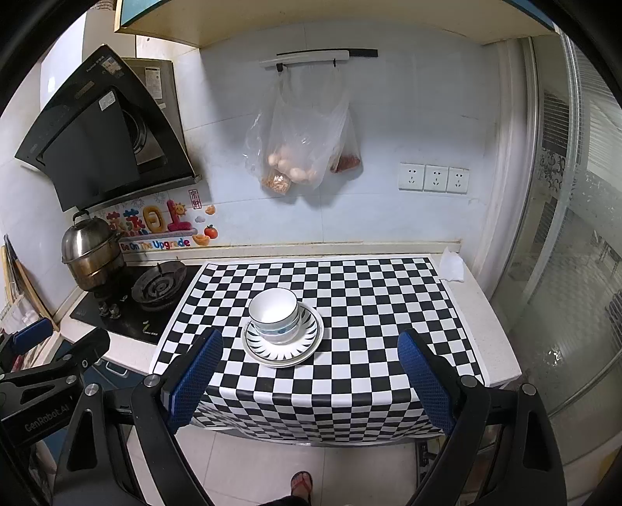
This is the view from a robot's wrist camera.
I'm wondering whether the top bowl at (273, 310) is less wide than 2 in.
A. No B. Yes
A. No
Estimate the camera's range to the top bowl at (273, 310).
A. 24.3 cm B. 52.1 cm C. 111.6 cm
B. 52.1 cm
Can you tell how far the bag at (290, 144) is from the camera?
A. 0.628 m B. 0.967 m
A. 0.628 m
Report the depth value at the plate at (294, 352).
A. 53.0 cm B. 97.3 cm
A. 53.0 cm
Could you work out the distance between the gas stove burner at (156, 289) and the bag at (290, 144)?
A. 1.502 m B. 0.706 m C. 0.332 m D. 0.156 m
B. 0.706 m
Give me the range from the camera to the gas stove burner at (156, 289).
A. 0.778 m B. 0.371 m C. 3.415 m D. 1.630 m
A. 0.778 m
